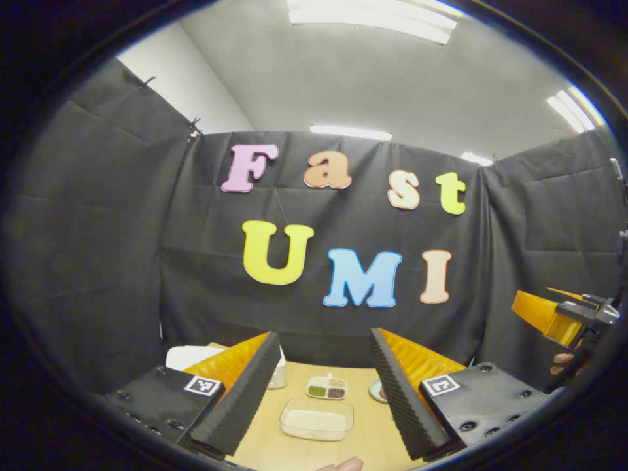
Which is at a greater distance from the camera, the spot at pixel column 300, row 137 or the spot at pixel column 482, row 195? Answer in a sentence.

Between the spot at pixel column 300, row 137 and the spot at pixel column 482, row 195, the more distant from the lens is the spot at pixel column 300, row 137.

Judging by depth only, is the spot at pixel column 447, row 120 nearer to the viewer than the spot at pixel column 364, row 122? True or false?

True.

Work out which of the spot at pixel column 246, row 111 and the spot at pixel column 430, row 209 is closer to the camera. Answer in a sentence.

Out of the spot at pixel column 246, row 111 and the spot at pixel column 430, row 209, closest to the camera is the spot at pixel column 430, row 209.

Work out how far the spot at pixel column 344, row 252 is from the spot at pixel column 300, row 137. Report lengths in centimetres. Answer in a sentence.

distance from the spot at pixel column 344, row 252 to the spot at pixel column 300, row 137 is roughly 84.2 centimeters

